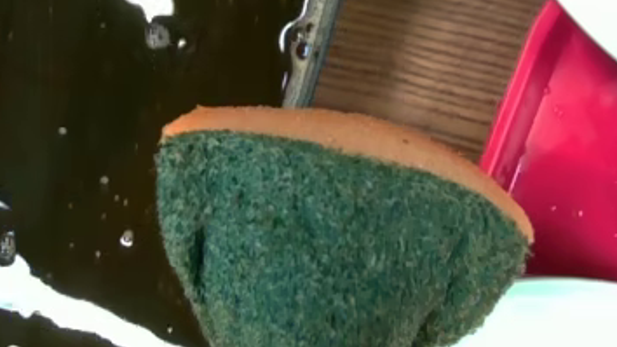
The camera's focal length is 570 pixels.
The 3D distance between the surface at x=213, y=286 and the surface at x=72, y=319 comes to 15.1 centimeters.
The 3D distance between the surface at x=47, y=335 and the surface at x=607, y=128 comes to 20.0 centimeters.
The 3D distance between the surface at x=375, y=56 and the surface at x=128, y=16 comes to 7.8 centimeters.
